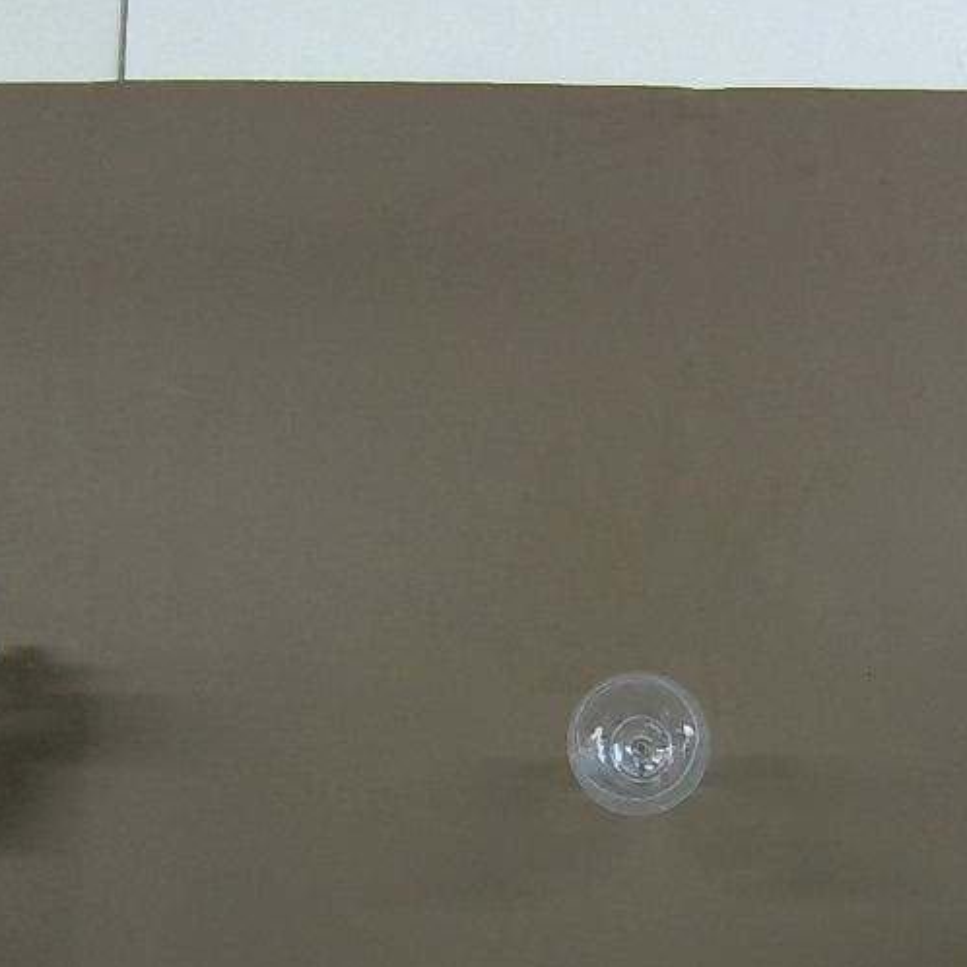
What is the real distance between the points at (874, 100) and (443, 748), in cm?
51.9
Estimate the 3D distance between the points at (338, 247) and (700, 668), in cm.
37.1
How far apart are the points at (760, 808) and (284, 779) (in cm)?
30.4
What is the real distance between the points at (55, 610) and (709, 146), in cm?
52.7
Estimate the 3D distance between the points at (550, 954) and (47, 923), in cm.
31.5
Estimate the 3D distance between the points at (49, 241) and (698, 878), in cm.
60.2
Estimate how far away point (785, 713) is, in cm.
85.0
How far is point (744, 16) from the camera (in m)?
0.911
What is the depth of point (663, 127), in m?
0.893
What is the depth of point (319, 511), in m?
0.872
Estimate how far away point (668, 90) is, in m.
0.899
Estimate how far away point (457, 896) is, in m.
0.840
